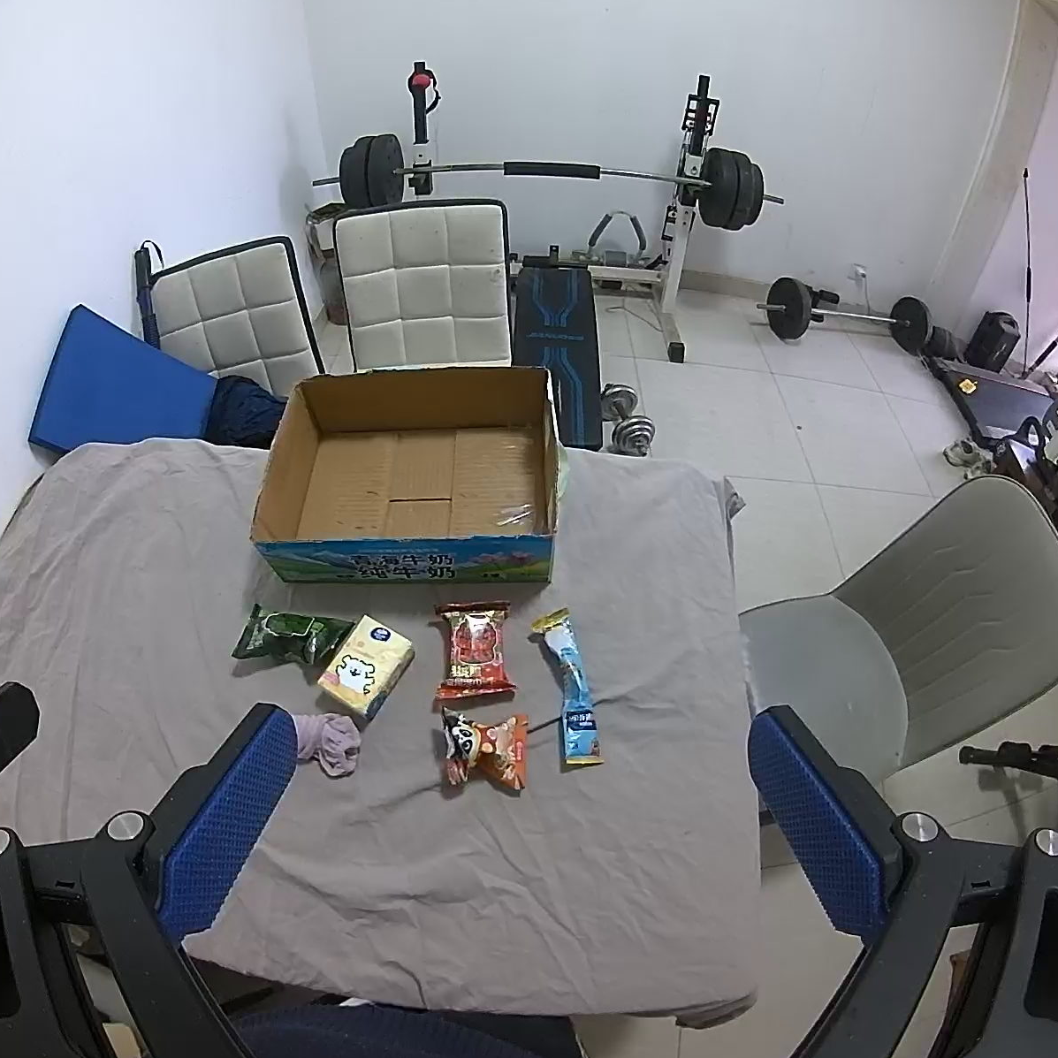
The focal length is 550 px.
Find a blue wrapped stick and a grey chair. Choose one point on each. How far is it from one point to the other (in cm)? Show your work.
Blue wrapped stick: at (569, 686), depth ≈ 55.3 cm
Grey chair: at (922, 631), depth ≈ 78.4 cm
Offset in the image plane ≈ 66.9 cm
Depth offset = 78.4 − 55.3 = 23.1 cm
Distance = √(offset in the image plane² + depth offset²) = √(66.9² + 23.1²) = 70.8 cm
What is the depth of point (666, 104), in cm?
150.9
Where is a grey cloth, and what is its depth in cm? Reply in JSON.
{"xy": [110, 554], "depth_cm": 62.5}
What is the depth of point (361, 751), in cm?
51.6
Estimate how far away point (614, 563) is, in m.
0.642
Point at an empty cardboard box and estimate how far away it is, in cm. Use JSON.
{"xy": [409, 465], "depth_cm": 71.1}
